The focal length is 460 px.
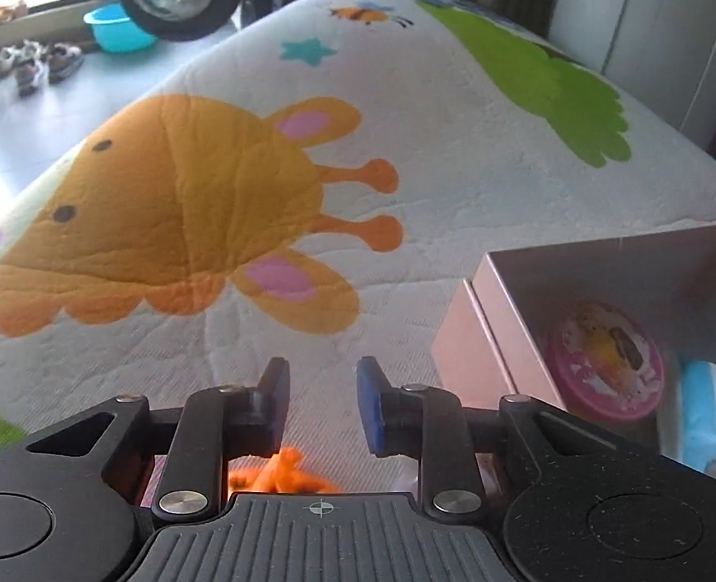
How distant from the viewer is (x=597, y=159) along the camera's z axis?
1.061 ft

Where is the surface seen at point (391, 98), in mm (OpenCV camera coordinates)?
(26, -139, 316)

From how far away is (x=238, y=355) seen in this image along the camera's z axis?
191 mm

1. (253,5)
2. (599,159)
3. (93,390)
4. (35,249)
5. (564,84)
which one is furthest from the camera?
(253,5)

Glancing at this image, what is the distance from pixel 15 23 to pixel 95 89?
807 mm

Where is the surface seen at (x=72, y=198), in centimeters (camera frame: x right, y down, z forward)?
(-16.0, -5.0, 22.2)

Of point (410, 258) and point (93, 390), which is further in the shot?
point (410, 258)

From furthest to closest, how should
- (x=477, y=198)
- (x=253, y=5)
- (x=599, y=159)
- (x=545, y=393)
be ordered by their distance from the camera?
(x=253, y=5)
(x=599, y=159)
(x=477, y=198)
(x=545, y=393)

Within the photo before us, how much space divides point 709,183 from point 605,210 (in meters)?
0.16

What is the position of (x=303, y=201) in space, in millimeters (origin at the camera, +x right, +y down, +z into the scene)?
(-30, -49, 251)

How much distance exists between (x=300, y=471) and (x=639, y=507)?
0.416 ft

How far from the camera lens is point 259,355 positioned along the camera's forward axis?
19.3 centimetres

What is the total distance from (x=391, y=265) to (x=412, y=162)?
87 mm

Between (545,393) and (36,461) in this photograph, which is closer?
(36,461)

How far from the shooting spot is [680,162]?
1.109 feet

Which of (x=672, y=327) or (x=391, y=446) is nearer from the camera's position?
(x=391, y=446)

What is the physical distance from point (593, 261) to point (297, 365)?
12.9cm

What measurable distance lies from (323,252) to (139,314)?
96mm

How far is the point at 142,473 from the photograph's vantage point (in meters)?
0.08

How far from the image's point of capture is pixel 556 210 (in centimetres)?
28.5

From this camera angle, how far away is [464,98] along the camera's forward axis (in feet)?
1.09

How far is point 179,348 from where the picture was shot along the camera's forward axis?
18.8 centimetres

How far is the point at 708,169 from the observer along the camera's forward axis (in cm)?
35.2
